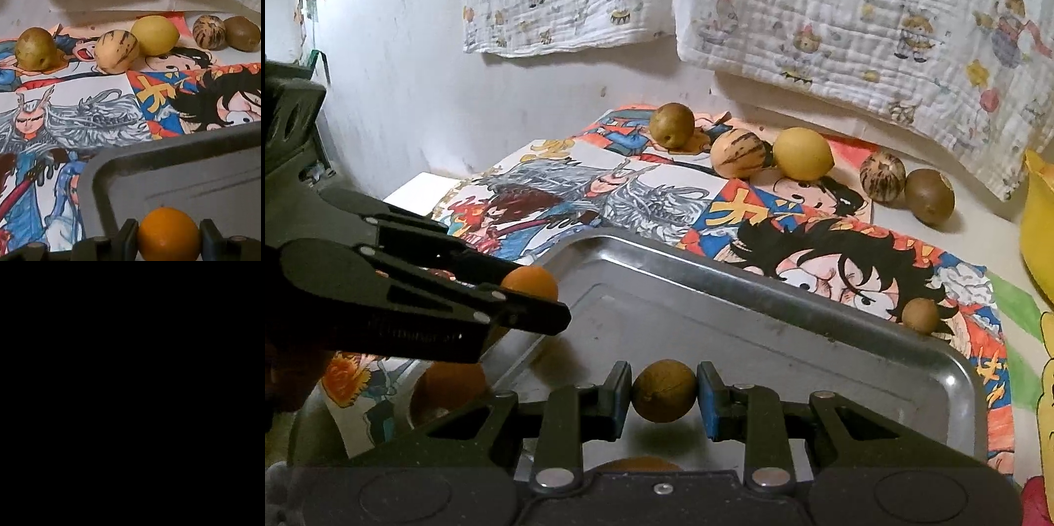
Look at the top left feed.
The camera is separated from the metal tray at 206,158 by 245 mm.
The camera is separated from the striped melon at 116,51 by 302 mm.
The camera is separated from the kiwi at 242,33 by 393 mm.
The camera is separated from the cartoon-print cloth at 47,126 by 256 mm.
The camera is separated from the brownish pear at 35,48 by 299 mm.
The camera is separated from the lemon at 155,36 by 348 mm.
